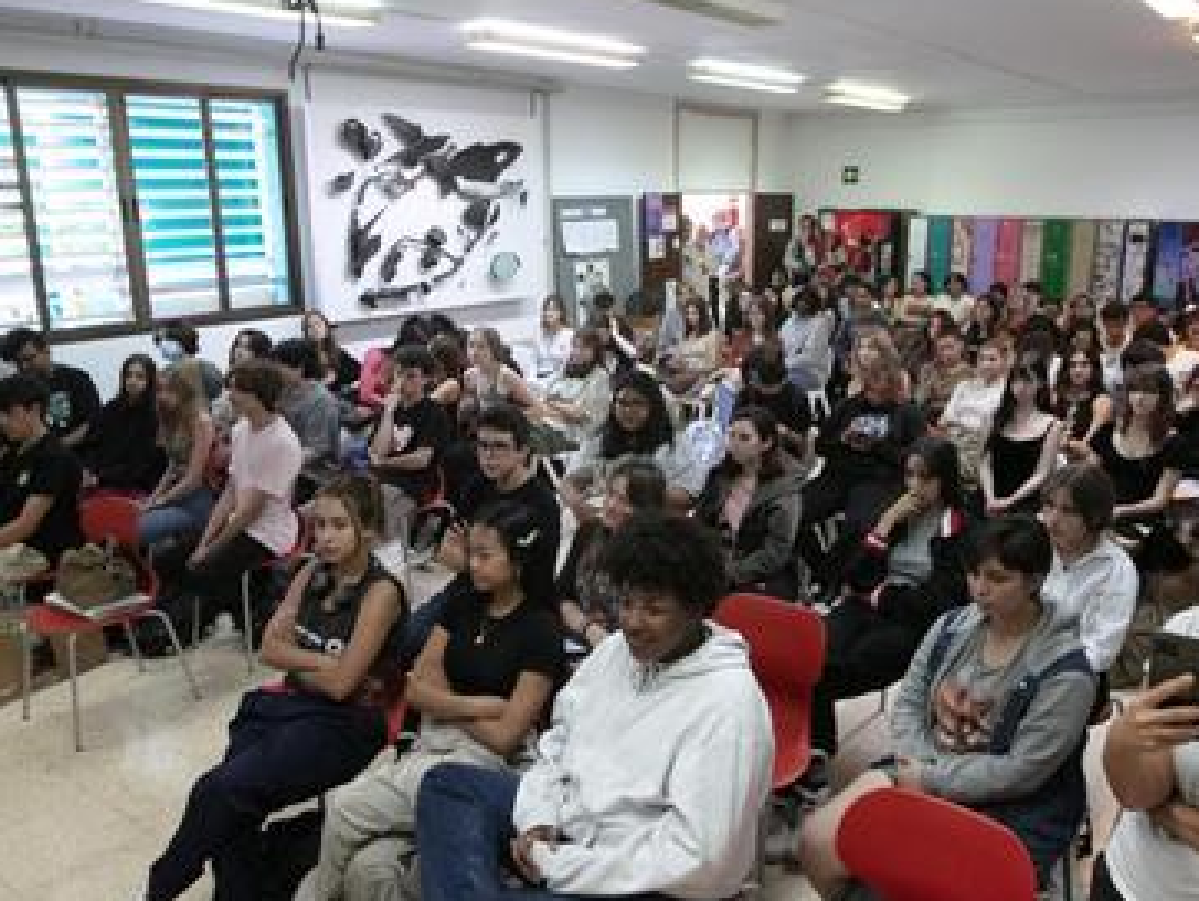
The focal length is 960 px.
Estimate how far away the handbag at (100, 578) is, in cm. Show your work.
Opposite edges: (52, 587), (140, 587)
Actual size: about 36.3 cm
Size in pixels = 140 - 52 = 88 px
Depth = focal length * actual size / size in pixels = 960 * 36.3 / 88 = 396.0 cm
